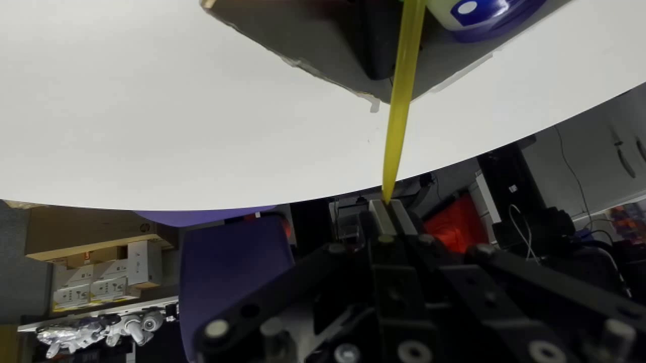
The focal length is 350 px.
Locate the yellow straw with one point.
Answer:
(401, 95)

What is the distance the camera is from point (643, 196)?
1738 millimetres

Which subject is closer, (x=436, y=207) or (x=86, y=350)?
(x=86, y=350)

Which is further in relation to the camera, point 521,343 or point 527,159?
point 527,159

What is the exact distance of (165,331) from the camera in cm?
206.4

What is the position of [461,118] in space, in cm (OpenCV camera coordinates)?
(22.4, -9.7, 53.8)

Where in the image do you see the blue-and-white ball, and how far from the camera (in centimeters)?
[476, 14], 20.8 centimeters

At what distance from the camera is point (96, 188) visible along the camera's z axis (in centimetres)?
50.0

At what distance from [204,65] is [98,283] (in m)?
1.859

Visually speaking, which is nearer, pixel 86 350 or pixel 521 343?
pixel 521 343

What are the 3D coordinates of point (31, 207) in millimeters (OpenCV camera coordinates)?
(-1432, 132, 1726)

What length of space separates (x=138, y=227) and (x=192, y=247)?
0.634 m

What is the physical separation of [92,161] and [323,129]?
0.300 metres

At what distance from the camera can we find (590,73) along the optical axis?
495mm

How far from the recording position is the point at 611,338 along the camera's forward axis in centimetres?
8.4

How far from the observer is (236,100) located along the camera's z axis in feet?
1.257

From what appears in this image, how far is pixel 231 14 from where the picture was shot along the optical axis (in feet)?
0.568

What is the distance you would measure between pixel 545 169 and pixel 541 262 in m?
0.789

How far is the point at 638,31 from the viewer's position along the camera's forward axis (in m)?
0.421
